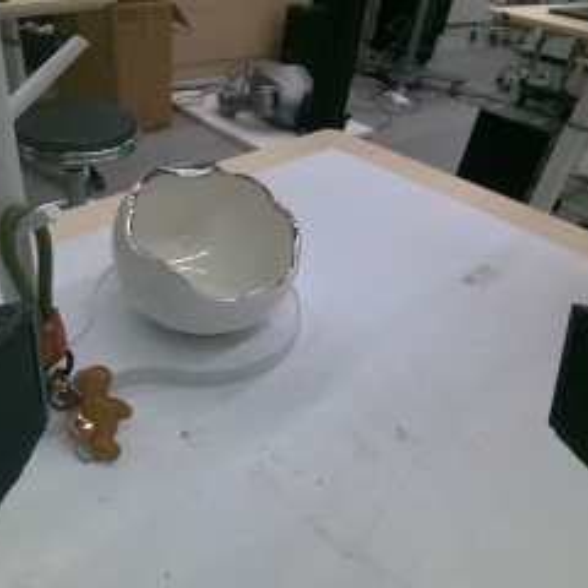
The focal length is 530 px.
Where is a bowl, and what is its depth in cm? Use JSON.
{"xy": [207, 231], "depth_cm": 42.5}
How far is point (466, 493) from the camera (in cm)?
32.7
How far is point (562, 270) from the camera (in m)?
0.56
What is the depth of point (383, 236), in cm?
57.2
